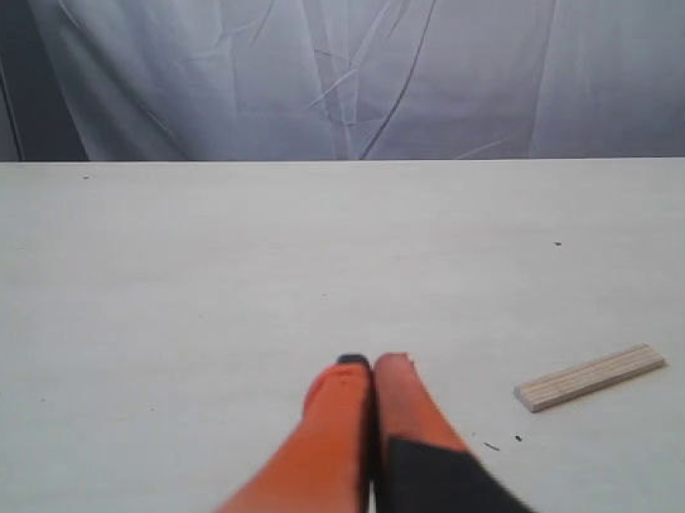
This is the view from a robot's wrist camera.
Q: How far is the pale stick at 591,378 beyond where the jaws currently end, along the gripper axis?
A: 0.239 m forward.
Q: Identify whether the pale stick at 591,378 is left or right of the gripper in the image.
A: Confirmed: right.
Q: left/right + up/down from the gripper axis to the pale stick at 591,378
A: It's 0.141 m right and 0.155 m down.
